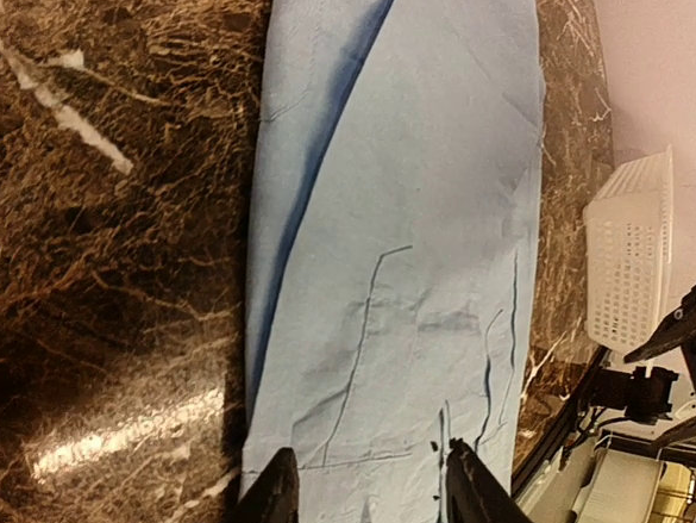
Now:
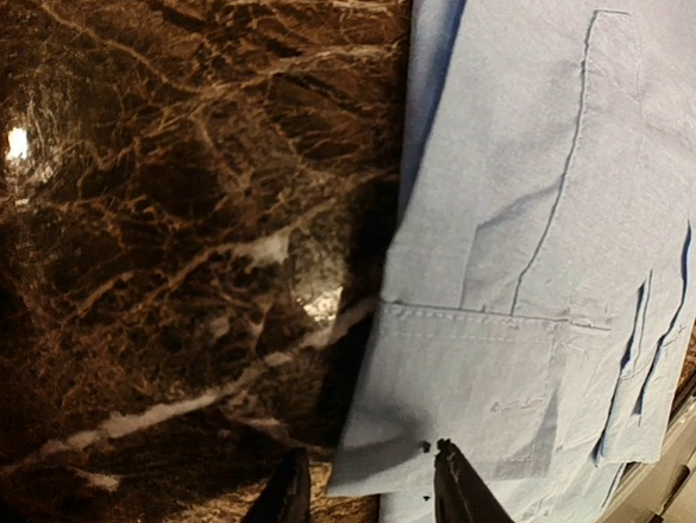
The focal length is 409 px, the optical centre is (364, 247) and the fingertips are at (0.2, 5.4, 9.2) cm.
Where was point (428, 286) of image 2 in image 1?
[268, 460]
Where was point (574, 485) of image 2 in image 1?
out of view
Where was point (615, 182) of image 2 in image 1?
[391, 376]
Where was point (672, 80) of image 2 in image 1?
[455, 273]
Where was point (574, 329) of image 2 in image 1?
[375, 462]
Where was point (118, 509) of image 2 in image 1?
out of view
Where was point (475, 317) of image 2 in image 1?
[299, 472]
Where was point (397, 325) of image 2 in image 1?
[253, 483]
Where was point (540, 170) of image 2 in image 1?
[333, 383]
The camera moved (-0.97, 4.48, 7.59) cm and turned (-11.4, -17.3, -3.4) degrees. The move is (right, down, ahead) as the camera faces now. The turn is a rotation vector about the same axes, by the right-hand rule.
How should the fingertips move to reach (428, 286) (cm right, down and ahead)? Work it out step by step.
Match in image 1: (268, 460)
Lens distortion: too large to triangulate
Estimated depth ≈ 9.1 cm
Right of the camera = (x − centre x) × depth ÷ focal length = (428 − 364) × 9.1 ÷ 409 = 1.4 cm
Down from the camera = (y − centre y) × depth ÷ focal length = (286 − 247) × 9.1 ÷ 409 = 0.9 cm
From the fingertips = (right, down, depth) − fingertips = (1.4, 0.9, 9.1) − (0.2, 5.4, 9.2) = (1.2, -4.5, -0.1) cm
Between the fingers? no
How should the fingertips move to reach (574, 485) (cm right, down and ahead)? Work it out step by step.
Match in image 1: out of view, so can't triangulate
Estimated depth ≈ 18.2 cm
Right of the camera ≈ 11.8 cm
Down from the camera ≈ 13.4 cm
From the fingertips = (right, down, depth) − fingertips = (11.8, 13.4, 18.2) − (0.2, 5.4, 9.2) = (11.6, 8.0, 9.0) cm
Between the fingers? no
